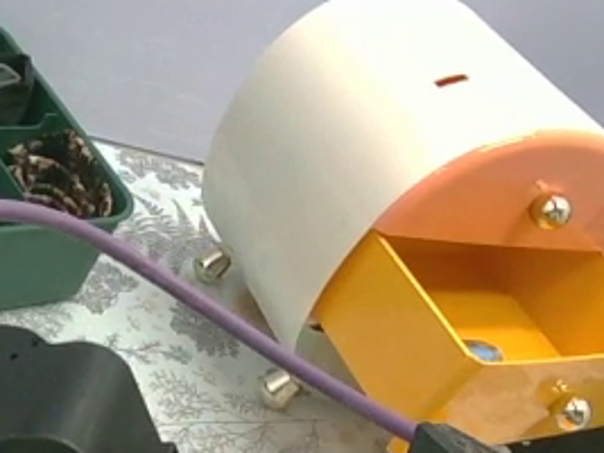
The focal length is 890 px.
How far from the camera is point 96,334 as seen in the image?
58.7 centimetres

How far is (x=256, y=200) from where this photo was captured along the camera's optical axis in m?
0.591

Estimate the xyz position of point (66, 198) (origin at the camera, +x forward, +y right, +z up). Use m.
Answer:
(0.594, -0.160, 0.020)

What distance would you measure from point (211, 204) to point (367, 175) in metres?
0.158

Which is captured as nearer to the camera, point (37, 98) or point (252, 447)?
point (252, 447)

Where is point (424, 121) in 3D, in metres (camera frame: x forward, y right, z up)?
(0.523, 0.066, 0.057)

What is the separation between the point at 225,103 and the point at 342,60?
10.86 inches

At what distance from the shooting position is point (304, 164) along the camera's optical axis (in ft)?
1.829

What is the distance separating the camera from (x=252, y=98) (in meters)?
0.604

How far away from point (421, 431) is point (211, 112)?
70.3cm

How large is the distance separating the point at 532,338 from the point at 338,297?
197 mm

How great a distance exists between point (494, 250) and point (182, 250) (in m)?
0.240

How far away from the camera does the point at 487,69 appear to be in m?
0.564

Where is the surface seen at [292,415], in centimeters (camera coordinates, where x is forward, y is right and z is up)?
(62.4, -0.6, -13.3)

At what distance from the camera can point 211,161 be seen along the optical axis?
0.635 metres

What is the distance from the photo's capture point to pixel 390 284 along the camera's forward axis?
0.501 m

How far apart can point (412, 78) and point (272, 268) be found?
141 mm

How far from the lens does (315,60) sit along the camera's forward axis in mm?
580

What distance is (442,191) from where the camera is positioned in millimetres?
505
